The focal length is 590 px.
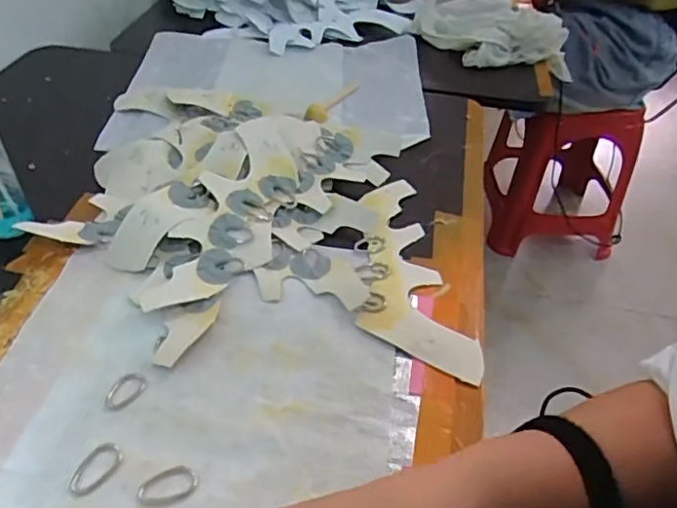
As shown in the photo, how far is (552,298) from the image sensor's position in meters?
1.588

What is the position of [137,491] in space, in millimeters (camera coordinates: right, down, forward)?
(-117, 139, 350)

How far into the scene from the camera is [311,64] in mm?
767

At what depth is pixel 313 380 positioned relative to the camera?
0.415m

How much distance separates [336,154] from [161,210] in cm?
19.2

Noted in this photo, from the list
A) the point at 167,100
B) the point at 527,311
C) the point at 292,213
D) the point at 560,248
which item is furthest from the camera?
the point at 560,248

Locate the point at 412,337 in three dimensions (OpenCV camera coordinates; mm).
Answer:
(55, 62, 443)

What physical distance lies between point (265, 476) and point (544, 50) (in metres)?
0.711

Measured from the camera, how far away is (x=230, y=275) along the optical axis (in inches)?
18.48

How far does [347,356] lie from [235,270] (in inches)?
4.69

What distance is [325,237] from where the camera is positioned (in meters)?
0.526

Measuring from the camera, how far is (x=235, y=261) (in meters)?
0.479

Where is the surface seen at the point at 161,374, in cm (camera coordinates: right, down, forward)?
(-12.2, 8.2, 40.7)

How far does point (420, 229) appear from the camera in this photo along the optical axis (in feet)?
1.772

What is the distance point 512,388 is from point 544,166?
0.713 metres

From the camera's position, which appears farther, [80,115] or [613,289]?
[613,289]

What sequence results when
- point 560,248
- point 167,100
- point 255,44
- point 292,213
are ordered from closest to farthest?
point 292,213 < point 167,100 < point 255,44 < point 560,248

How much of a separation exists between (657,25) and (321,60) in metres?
0.917

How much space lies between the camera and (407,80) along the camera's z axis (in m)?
0.736

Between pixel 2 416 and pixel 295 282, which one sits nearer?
pixel 2 416

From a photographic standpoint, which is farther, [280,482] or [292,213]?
[292,213]

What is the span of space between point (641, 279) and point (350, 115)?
1.326 m

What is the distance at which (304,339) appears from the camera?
17.35 inches
